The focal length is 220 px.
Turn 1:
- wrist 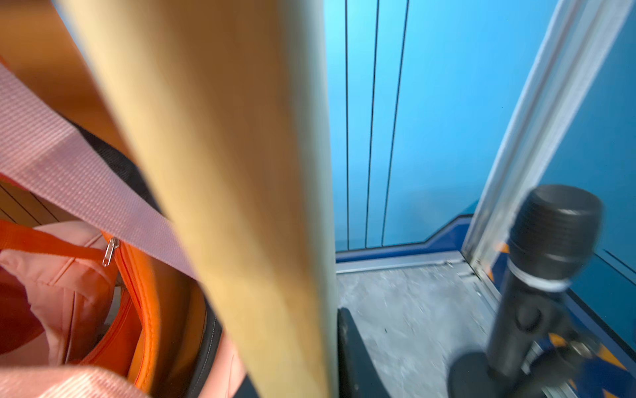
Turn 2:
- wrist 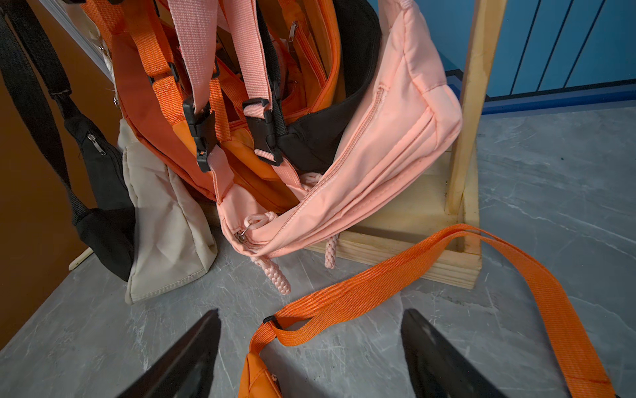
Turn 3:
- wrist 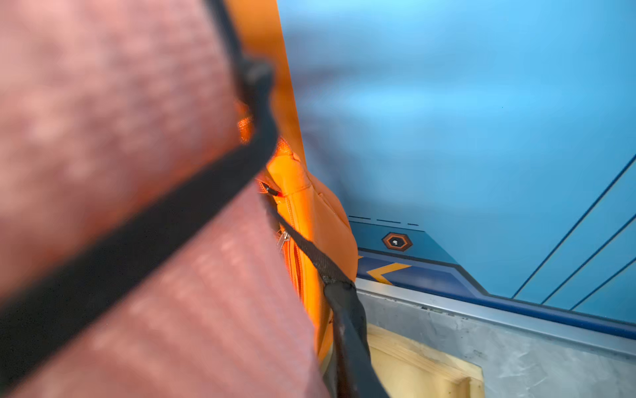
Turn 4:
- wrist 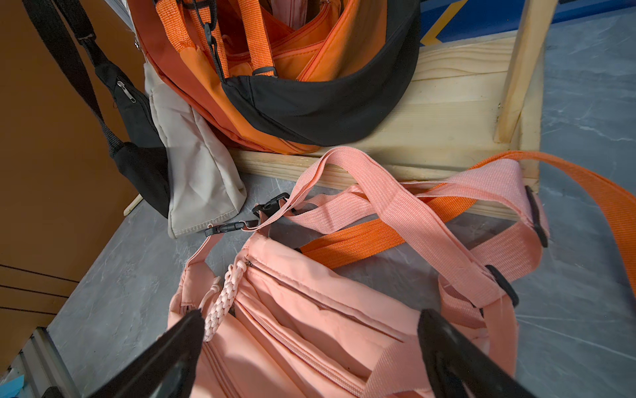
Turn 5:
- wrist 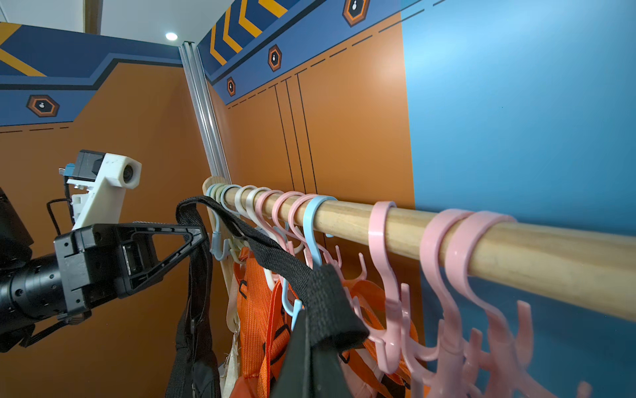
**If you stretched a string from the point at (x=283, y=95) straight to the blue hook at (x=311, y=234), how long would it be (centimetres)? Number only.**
37.2

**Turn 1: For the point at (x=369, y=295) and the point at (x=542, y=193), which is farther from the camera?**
point at (x=369, y=295)

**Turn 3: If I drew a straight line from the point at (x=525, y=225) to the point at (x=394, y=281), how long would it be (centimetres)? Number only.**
23.2

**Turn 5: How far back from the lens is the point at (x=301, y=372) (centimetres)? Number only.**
6.2

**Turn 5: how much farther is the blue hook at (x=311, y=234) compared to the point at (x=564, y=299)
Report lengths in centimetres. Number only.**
10.0

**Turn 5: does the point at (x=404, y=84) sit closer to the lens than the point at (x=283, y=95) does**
yep

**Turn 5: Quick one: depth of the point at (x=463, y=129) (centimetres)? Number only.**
28.4

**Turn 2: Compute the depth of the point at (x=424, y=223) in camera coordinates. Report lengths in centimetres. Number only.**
33.1

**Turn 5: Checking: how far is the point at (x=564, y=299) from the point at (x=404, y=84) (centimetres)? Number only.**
29.2

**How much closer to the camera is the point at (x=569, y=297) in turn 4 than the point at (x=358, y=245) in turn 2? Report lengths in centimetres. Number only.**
10.3

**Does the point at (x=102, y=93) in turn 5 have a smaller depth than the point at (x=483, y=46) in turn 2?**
nope

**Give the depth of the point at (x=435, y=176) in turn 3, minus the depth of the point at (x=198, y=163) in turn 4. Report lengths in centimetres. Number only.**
-6.5

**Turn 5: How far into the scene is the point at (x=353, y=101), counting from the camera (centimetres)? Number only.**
37.1

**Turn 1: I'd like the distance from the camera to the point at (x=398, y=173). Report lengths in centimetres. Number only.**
38.9

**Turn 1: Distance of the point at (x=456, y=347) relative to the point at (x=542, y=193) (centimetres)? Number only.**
28.6

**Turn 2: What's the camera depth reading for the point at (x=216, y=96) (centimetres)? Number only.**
23.5

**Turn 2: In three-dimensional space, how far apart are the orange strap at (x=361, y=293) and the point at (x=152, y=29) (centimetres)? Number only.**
33.5

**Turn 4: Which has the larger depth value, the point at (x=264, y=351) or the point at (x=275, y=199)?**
point at (x=275, y=199)

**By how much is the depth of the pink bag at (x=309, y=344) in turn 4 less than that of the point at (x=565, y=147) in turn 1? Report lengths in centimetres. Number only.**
11.2

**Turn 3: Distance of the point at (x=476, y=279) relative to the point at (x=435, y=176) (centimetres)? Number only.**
21.7

